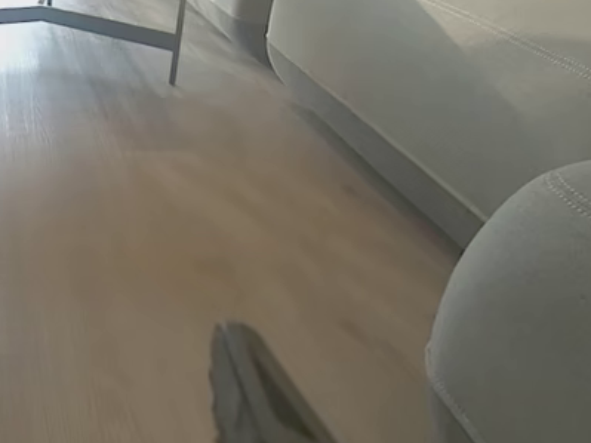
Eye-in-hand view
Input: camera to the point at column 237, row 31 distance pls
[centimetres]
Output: About 203.2 centimetres.
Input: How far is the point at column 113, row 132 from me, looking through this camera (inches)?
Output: Maybe 57.8 inches.
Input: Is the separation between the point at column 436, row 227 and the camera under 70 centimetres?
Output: No.
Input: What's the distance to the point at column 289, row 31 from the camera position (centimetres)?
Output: I'd say 172.1 centimetres.
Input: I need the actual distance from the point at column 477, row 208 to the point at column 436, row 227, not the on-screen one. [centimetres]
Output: ~19.5 centimetres
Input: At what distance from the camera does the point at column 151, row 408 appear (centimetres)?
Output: Somewhere near 80.3 centimetres.
